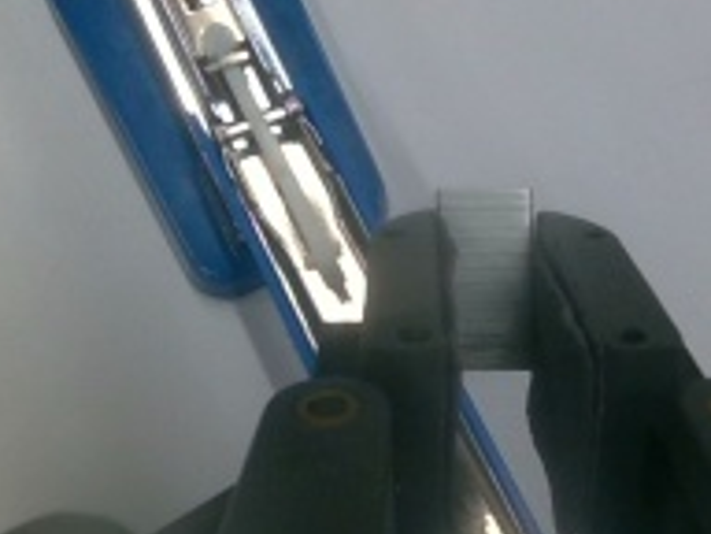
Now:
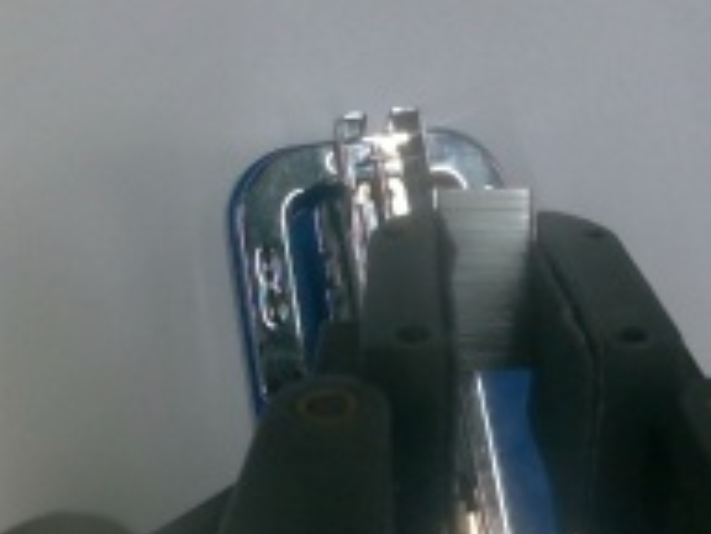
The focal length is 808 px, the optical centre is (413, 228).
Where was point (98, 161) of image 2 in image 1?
out of view
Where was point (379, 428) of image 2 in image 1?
on the gripper
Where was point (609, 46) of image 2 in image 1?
out of view
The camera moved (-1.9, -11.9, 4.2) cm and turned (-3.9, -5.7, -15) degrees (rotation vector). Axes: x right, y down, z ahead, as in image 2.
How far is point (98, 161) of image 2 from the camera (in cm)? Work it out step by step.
Match in image 1: out of view, so can't triangulate
Depth: about 16.9 cm
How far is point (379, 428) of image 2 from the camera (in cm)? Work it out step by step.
Match in image 1: it moves with the camera, so can't triangulate
Depth: about 6.6 cm
